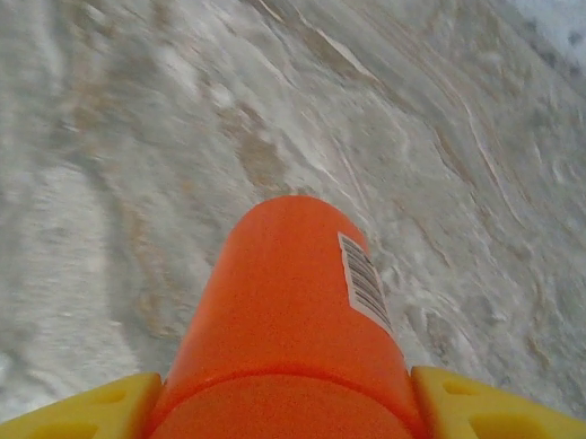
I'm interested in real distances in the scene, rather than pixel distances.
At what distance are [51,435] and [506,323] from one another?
33.6cm

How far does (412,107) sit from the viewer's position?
32.7 cm

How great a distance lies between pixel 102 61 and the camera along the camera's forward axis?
0.910 ft

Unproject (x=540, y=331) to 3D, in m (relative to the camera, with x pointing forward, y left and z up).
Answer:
(0.342, -0.190, -0.086)

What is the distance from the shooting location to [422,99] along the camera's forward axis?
329mm

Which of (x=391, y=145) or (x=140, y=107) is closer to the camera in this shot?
(x=140, y=107)

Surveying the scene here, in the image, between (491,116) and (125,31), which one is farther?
(491,116)

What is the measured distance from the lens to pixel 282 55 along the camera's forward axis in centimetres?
30.6

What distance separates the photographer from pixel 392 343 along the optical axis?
9.0cm

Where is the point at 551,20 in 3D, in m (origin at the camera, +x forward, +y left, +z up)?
(0.346, -0.198, 0.152)

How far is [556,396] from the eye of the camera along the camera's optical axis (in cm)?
34.3

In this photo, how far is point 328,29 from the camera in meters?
0.315

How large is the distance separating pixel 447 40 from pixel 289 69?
126mm

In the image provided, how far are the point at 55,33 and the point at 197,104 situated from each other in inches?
3.83

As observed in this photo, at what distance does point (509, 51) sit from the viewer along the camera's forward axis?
34.9 cm

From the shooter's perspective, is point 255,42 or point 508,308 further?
point 508,308

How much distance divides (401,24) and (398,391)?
31.3 cm
